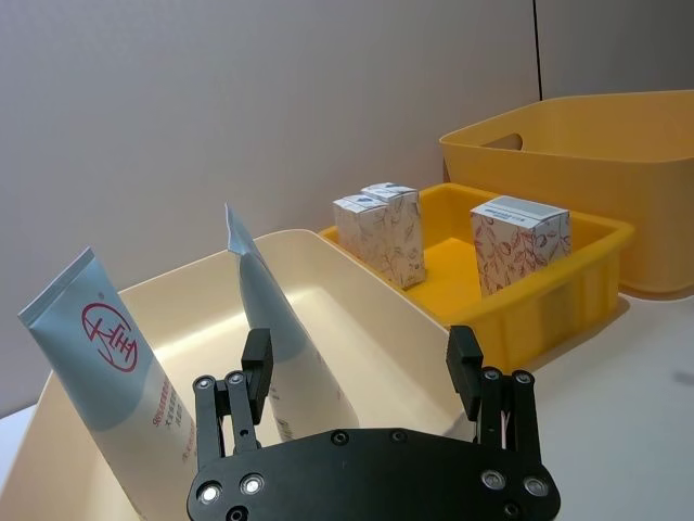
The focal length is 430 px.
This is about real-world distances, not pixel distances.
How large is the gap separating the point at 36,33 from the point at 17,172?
11.8 cm

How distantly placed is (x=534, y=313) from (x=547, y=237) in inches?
2.07

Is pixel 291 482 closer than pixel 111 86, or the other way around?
pixel 291 482

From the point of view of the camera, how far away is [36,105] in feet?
1.20

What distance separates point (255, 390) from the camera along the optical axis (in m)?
0.15

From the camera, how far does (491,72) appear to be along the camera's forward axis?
0.53 meters

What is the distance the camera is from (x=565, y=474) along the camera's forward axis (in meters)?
0.23

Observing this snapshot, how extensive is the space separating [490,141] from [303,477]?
1.744ft

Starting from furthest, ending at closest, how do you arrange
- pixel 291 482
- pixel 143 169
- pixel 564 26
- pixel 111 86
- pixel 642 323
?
pixel 564 26
pixel 143 169
pixel 111 86
pixel 642 323
pixel 291 482

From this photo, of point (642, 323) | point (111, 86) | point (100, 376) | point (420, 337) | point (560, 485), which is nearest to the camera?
point (100, 376)

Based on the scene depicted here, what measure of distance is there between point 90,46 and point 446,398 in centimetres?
41.0

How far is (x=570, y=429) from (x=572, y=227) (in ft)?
0.56

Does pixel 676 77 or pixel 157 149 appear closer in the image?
pixel 157 149

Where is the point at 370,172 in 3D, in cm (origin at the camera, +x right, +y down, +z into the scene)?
(2.9, -10.7, 50.8)

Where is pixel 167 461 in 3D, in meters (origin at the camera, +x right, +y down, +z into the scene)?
(-0.089, 0.100, 0.212)

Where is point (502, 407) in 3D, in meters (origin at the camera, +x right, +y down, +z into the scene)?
(0.055, 0.051, 0.149)

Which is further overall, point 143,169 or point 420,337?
point 143,169

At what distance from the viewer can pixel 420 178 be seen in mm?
537

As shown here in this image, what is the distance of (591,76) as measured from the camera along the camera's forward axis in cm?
59.1

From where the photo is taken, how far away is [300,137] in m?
0.46

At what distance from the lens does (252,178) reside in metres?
0.46

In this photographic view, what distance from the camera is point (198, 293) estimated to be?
46.1 centimetres

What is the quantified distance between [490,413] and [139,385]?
16.2 cm
